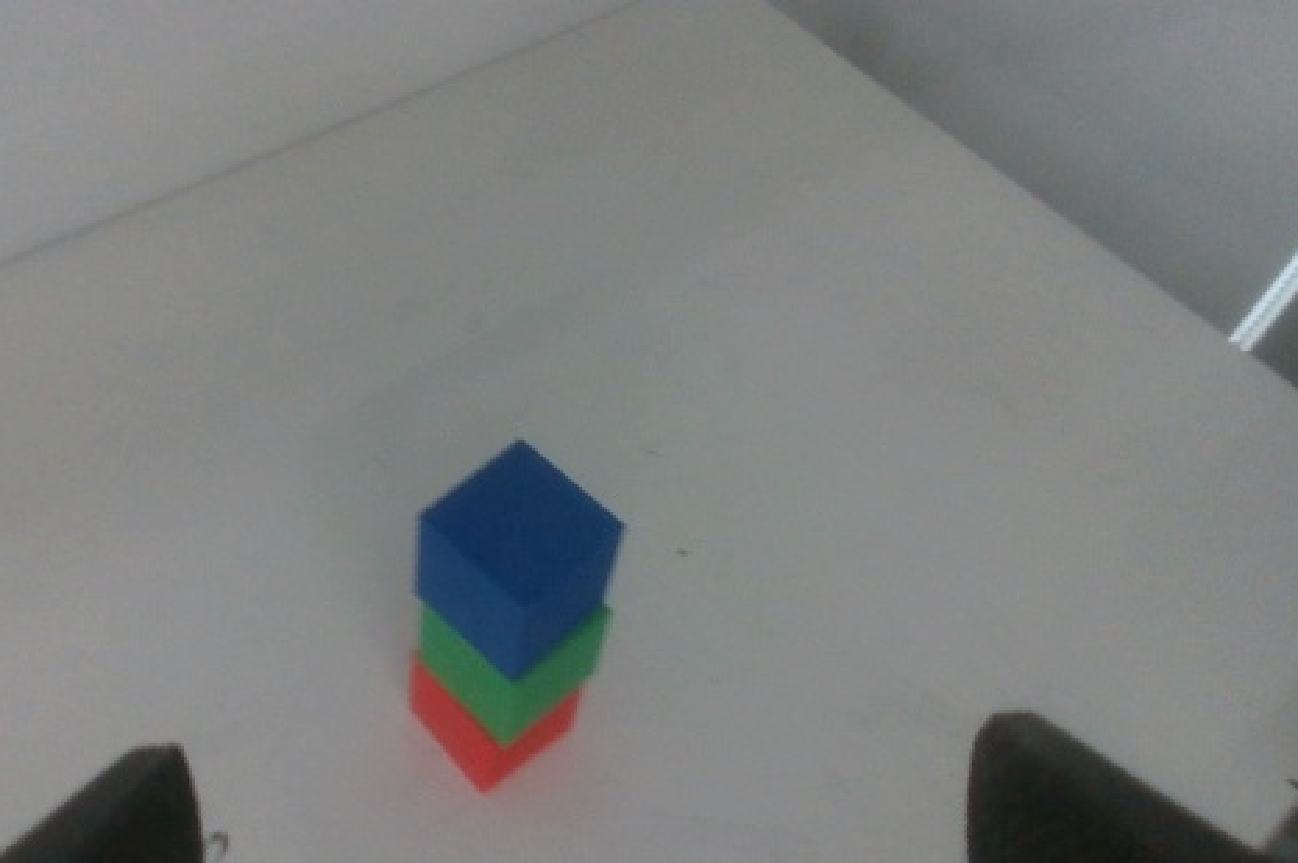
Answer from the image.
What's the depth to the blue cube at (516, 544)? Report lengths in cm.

Approximately 41.5 centimetres.

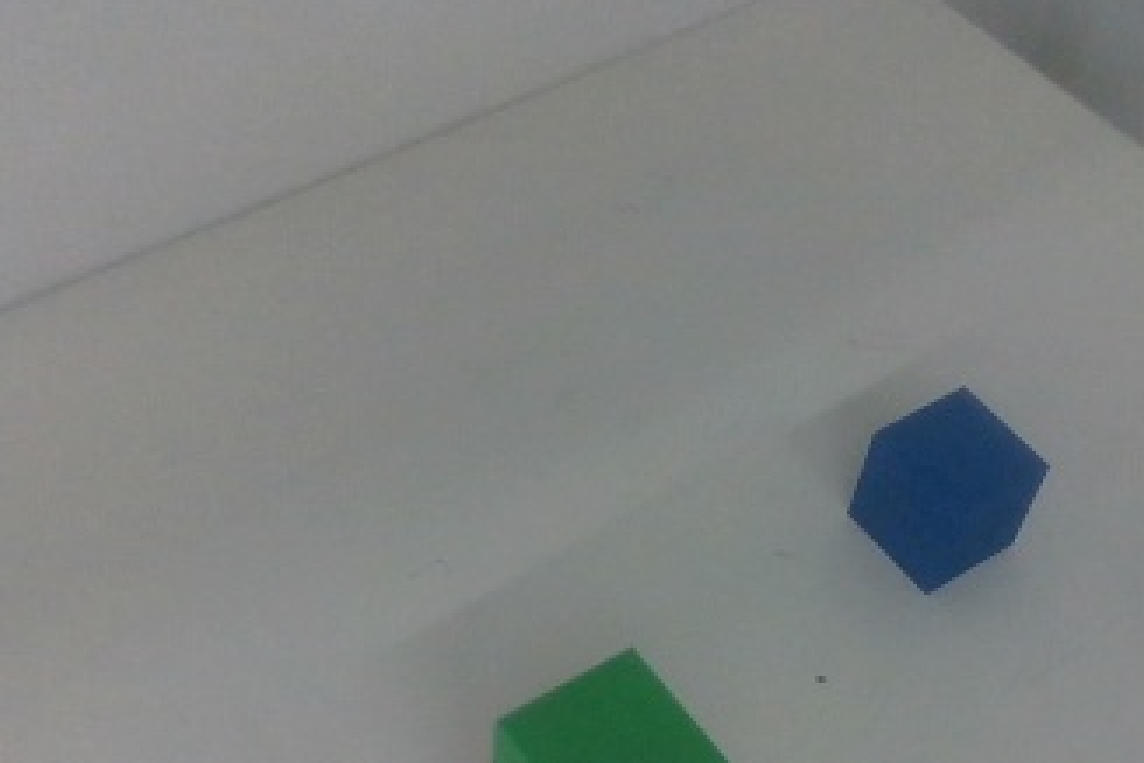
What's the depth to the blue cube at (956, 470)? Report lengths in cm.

Approximately 62.4 centimetres.

